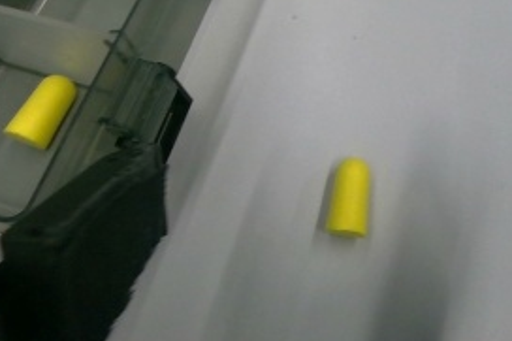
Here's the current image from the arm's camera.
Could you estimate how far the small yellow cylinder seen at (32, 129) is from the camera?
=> 12.7 cm or so.
